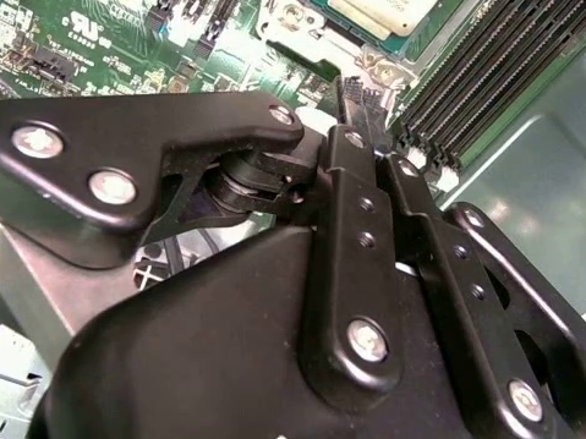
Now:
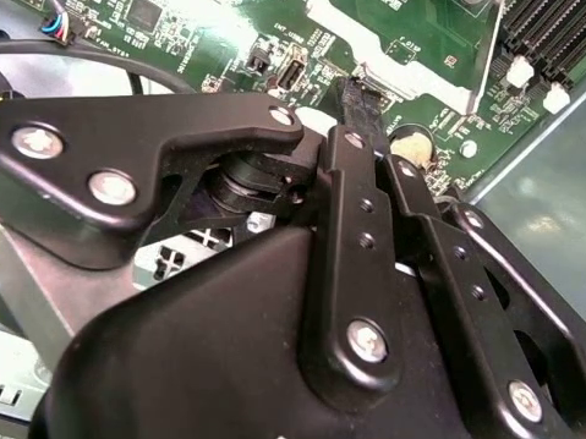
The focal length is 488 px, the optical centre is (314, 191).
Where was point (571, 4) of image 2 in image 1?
[457, 104]
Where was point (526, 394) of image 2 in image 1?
on the gripper
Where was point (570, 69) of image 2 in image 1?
[462, 153]
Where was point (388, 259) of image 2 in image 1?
on the gripper
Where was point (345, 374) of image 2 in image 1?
on the gripper
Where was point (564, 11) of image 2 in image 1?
[452, 110]
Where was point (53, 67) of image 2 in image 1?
hidden
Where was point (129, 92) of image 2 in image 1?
hidden
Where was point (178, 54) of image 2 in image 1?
hidden
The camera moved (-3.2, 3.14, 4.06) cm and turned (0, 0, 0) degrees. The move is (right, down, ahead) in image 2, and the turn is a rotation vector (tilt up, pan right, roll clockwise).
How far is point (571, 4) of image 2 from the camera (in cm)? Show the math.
Same point in image 1: (457, 104)
Lens distortion: small
Corrected for the turn = (457, 104) rotated by (0, 0, 0) degrees = (457, 104)
Disparity in x = 457 - 571 = -114 px
Pixels from centre = 457 - 314 = 143 px
Depth = (focal length * move right - pixels from centre * move ahead) / disparity = (488 * (-3.2) - 143 * 4.06) / (-114) = (-1561.6 - 580.58) / (-114) = -2142.18 / (-114) = 18.8 cm
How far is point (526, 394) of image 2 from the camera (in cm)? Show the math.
Same point in image 1: it moves with the camera, so can't triangulate
Estimated depth ~ 7.4 cm
